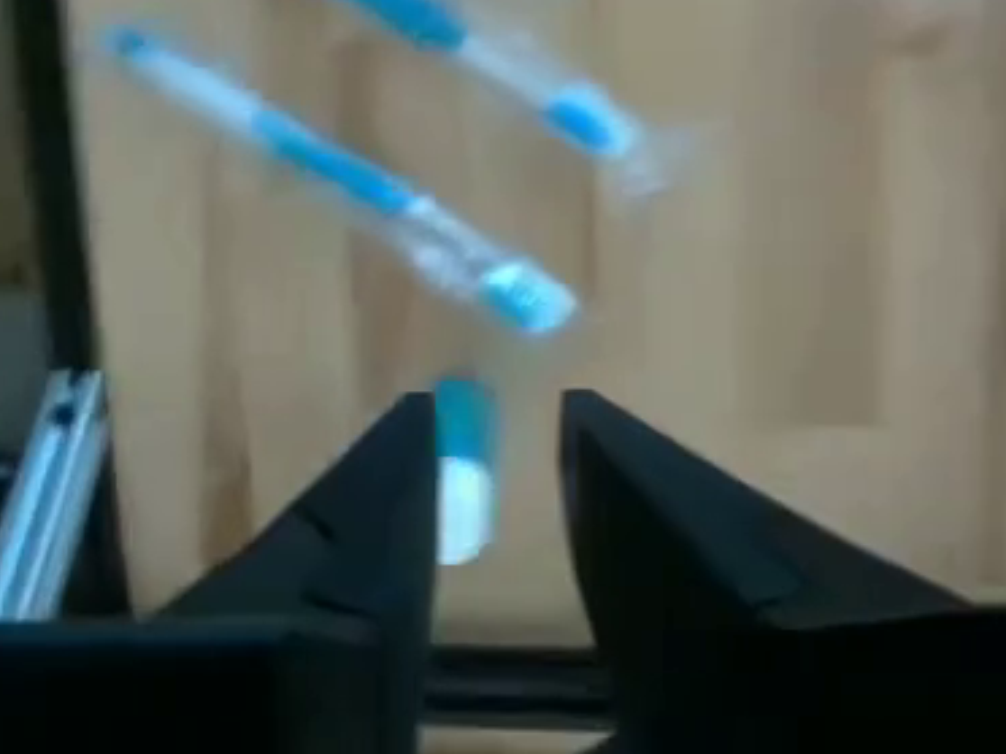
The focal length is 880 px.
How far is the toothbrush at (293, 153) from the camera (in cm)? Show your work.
Real span ≈ 18.7 cm
Endpoints: (109, 36), (565, 326)
Span in pixels = sqrt((565 - 109)^2 + (326 - 36)^2) = 540 px
Depth = focal length * real span / span in pixels = 880 * 18.7 / 540 = 30.5 cm
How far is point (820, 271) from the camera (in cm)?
28.7
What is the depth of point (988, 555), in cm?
29.5
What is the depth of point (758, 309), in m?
0.29
